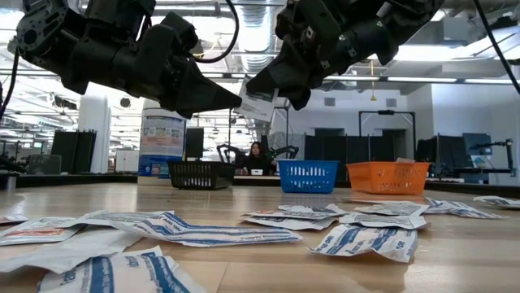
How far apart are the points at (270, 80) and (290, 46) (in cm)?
4.6
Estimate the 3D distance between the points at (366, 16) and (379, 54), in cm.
5.9
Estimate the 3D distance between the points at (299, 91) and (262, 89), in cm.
5.5
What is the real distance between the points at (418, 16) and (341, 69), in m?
0.118
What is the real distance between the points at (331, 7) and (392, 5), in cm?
8.1
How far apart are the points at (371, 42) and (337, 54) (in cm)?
5.3
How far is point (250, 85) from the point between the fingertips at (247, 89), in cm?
1.0
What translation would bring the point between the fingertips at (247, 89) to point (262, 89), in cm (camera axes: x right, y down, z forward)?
2.0, 0.2, -0.7
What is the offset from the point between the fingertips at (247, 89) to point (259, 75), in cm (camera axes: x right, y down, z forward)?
1.6, -1.6, -1.0
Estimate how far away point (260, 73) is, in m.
0.341
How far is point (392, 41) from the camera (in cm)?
36.1
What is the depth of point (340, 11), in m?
0.372
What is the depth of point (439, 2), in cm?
35.2
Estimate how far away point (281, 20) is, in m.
0.368
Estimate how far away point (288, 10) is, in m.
0.356
